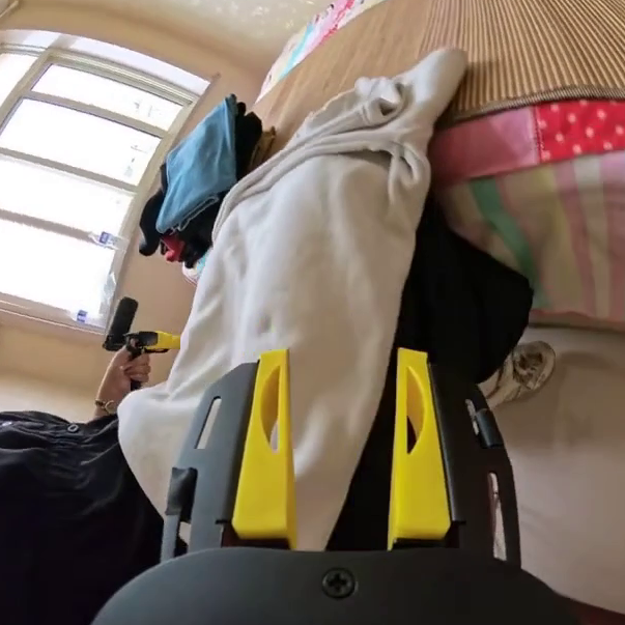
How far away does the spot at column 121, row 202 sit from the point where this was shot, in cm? 176.5 cm
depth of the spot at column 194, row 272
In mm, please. 1179 mm
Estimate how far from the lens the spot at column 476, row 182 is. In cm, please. 28.2 cm
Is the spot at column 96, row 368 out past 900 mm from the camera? Yes
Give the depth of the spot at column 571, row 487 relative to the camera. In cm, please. 45.9 cm
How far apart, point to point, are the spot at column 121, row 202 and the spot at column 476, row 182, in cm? 222.7 cm
